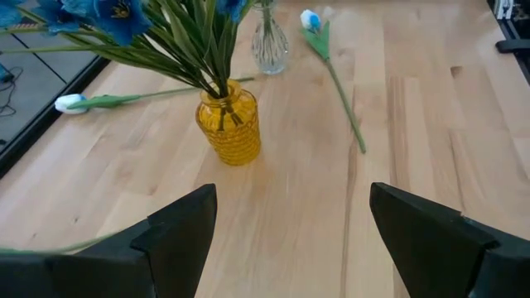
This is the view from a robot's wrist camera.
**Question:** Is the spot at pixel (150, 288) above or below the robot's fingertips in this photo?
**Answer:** Below

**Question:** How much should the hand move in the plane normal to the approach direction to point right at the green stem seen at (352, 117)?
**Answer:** Right 10.8 centimeters, down 2.8 centimeters

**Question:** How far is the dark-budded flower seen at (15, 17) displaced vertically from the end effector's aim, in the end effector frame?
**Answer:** Up 7.5 centimeters

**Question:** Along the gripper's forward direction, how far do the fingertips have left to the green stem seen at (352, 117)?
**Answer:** 27.4 centimeters

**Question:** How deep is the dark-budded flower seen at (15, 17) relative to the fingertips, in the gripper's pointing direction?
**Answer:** 7.1 centimeters

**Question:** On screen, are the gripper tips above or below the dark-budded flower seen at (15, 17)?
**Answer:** Below

